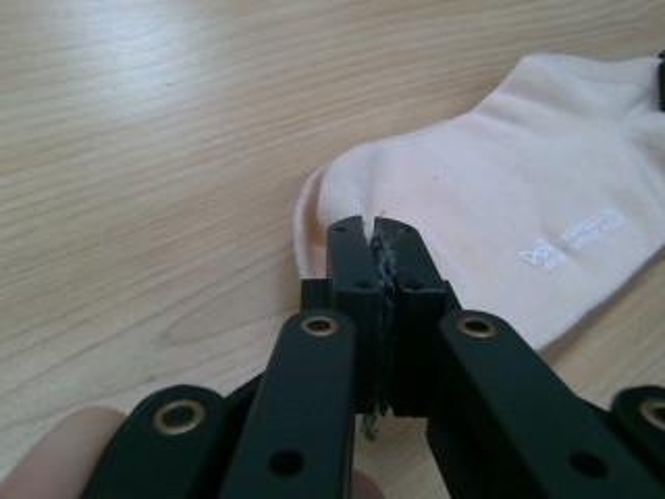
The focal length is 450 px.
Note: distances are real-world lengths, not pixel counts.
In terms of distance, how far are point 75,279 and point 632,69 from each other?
0.214 meters

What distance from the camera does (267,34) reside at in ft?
0.656

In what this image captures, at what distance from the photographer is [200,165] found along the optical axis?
0.504 feet

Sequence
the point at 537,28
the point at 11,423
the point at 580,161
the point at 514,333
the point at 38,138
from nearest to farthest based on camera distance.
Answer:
the point at 514,333, the point at 11,423, the point at 38,138, the point at 580,161, the point at 537,28

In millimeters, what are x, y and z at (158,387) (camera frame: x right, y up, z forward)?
(-44, -35, 113)

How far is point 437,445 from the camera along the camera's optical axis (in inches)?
3.08

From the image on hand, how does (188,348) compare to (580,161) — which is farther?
(580,161)

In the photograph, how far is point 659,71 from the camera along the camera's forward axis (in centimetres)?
17.7

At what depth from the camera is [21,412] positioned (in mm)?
104

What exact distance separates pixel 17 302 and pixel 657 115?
229mm

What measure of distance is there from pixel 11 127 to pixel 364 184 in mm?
118

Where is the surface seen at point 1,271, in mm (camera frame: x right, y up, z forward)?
(-91, -6, 121)

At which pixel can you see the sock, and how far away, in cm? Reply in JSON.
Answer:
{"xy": [530, 188], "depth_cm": 16.4}

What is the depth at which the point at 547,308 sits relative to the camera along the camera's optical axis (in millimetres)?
128

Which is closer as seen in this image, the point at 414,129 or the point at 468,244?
the point at 468,244

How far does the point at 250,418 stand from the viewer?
0.055 metres

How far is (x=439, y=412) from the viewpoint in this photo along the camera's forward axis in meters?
0.078

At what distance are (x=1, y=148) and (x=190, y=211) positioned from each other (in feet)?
0.210
